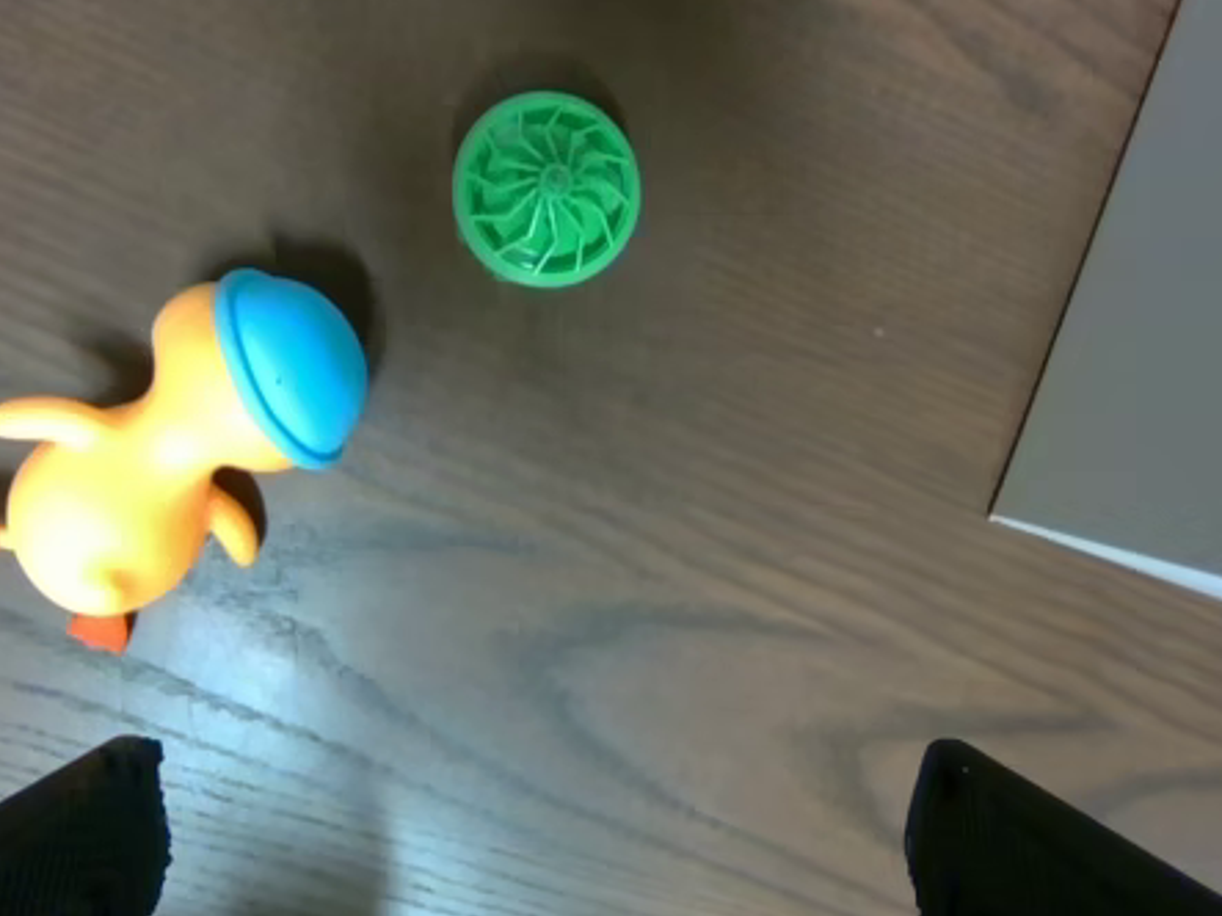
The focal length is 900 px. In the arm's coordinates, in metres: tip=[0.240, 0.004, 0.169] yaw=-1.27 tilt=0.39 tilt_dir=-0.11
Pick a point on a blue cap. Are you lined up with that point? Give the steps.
Blue cap: pixel (293, 357)
Going straight down, the gripper lands at: (424, 522)
Offset right in the image ≈ -0.033 m
Offset up in the image ≈ 0.049 m
Image right, in the arm's axes = (cos(yaw), sin(yaw)) = (cos(-1.27), sin(-1.27)) = (0.296, -0.955)
Image up, in the arm's axes = (-sin(yaw), cos(yaw)) = (0.955, 0.296)
Move = offset right × image right + offset up × image up = -0.033 × (0.296, -0.955) + 0.049 × (0.955, 0.296) = (0.037, 0.046) m
Goal = tip + move = (0.240, 0.004) + (0.037, 0.046) = (0.277, 0.050) m
Distance to move = √(0.037² + 0.046²) = 0.059 m
Lined up (within 0.02 m)? 0.059 ≥ 0.02, so no
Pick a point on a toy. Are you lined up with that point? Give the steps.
Toy: pixel (252, 401)
Going straight down, the gripper lands at: (424, 522)
Offset right in the image ≈ -0.043 m
Offset up in the image ≈ 0.038 m
Image right, in the arm's axes = (cos(yaw), sin(yaw)) = (cos(-1.27), sin(-1.27)) = (0.296, -0.955)
Image up, in the arm's axes = (-sin(yaw), cos(yaw)) = (0.955, 0.296)
Move = offset right × image right + offset up × image up = -0.043 × (0.296, -0.955) + 0.038 × (0.955, 0.296) = (0.024, 0.052) m
Goal = tip + move = (0.240, 0.004) + (0.024, 0.052) = (0.264, 0.056) m
Distance to move = √(0.024² + 0.052²) = 0.057 m
Lined up (within 0.02 m)? 0.057 ≥ 0.02, so no
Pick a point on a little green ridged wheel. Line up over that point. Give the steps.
Little green ridged wheel: pixel (547, 183)
Going straight down, the gripper lands at: (424, 522)
Offset right in the image ≈ 0.032 m
Offset up in the image ≈ 0.096 m
Image right, in the arm's axes = (cos(yaw), sin(yaw)) = (cos(-1.27), sin(-1.27)) = (0.296, -0.955)
Image up, in the arm's axes = (-sin(yaw), cos(yaw)) = (0.955, 0.296)
Move = offset right × image right + offset up × image up = 0.032 × (0.296, -0.955) + 0.096 × (0.955, 0.296) = (0.101, -0.002) m
Goal = tip + move = (0.240, 0.004) + (0.101, -0.002) = (0.341, 0.002) m
Distance to move = √(0.101² + (-0.002)²) = 0.101 m
Already lined up (within 0.02 m)? 0.101 ≥ 0.02, so no
